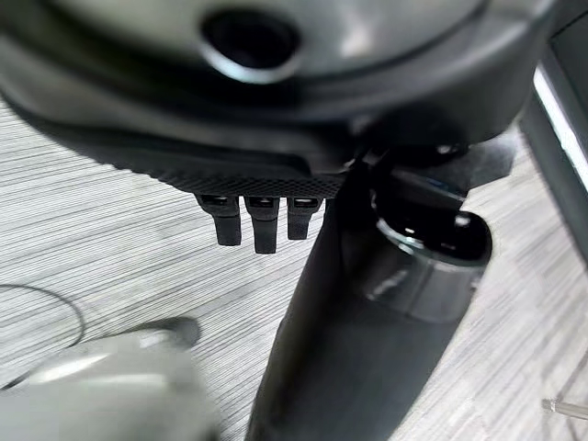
In the depth comparison of the spot at column 197, row 185 and the spot at column 481, row 147, the closer one is the spot at column 481, row 147.
Comparing the spot at column 97, row 204 with the spot at column 551, row 386, the nearer to the camera is the spot at column 97, row 204.
Judging by eye, the spot at column 68, row 141 is 5.7 centimeters from the camera.
The depth of the spot at column 515, row 325 is 100.3 centimeters.
From the viewpoint of this photo, the spot at column 144, row 231 is 52.0 centimeters away.
